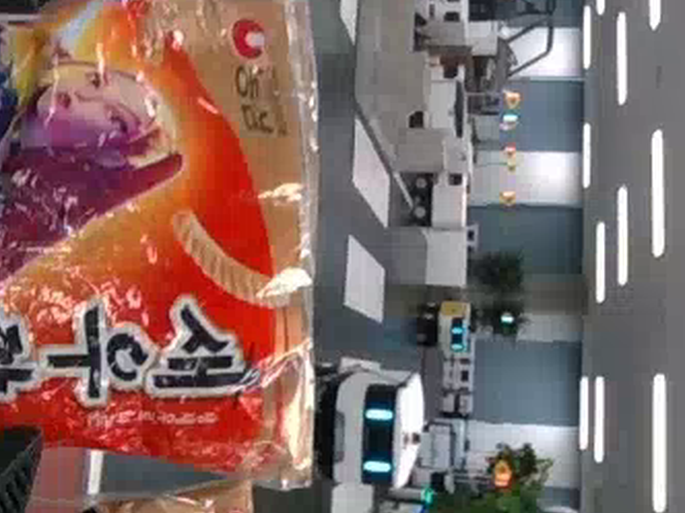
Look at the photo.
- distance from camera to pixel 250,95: 26.6 centimeters.
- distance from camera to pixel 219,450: 25.2 centimeters.
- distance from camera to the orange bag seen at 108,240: 23.0 centimeters.
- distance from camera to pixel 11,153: 22.5 centimeters.
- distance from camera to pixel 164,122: 24.4 centimeters.
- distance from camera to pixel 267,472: 26.8 centimeters.
